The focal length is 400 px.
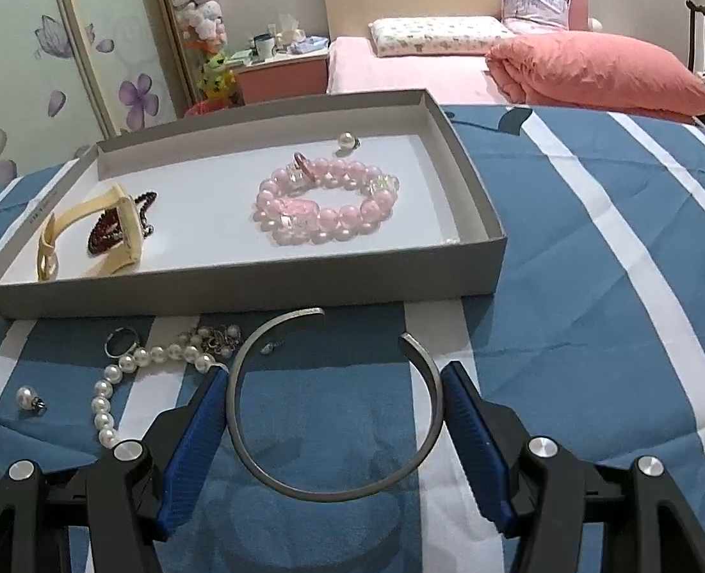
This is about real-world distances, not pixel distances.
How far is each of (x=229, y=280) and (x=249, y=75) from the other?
6.119 feet

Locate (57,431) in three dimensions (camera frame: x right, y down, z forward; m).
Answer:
(-0.144, 0.074, 0.145)

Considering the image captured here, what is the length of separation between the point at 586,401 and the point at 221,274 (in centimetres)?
16.7

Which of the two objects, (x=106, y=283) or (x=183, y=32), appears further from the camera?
(x=183, y=32)

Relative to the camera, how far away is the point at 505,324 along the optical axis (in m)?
0.171

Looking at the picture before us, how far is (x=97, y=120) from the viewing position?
1234 millimetres

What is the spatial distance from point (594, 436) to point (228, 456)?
145 millimetres

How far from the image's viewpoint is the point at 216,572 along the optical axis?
106 millimetres

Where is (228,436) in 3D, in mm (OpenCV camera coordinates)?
(-49, 61, 146)

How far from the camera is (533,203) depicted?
0.763 feet

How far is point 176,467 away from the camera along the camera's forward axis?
0.072 m

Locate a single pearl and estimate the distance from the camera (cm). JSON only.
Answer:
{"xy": [348, 141], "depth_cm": 29.2}

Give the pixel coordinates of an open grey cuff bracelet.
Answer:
(337, 497)

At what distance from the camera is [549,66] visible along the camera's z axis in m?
0.841

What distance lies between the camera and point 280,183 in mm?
254

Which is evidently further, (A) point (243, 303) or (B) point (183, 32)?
(B) point (183, 32)

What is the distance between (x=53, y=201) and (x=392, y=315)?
0.297 metres

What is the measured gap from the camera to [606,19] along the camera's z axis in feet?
5.185

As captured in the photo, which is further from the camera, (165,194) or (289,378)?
(165,194)
